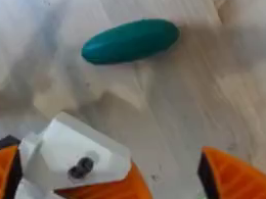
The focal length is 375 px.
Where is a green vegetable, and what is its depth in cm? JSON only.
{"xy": [129, 41], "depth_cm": 32.7}
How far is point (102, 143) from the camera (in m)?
0.214
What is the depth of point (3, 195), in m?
0.144
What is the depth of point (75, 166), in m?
0.212
